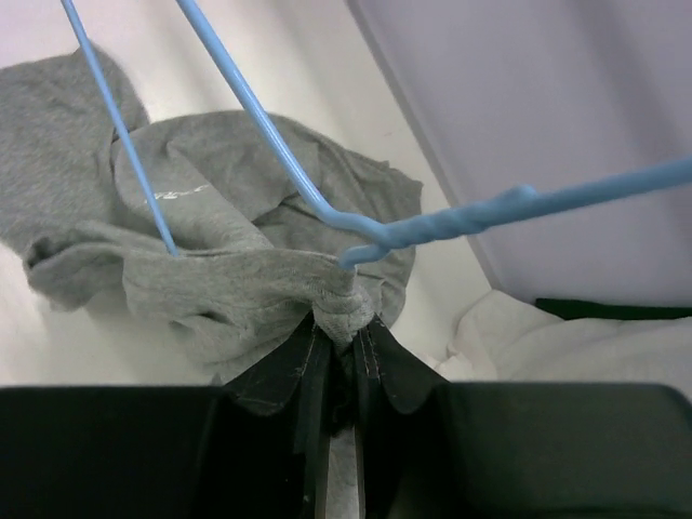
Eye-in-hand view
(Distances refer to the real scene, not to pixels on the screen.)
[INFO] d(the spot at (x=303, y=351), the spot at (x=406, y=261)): 452 mm
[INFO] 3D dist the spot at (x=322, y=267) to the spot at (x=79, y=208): 364 mm
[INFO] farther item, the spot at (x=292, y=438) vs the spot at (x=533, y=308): the spot at (x=533, y=308)
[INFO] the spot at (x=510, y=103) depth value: 528 mm
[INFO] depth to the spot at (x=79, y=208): 391 mm
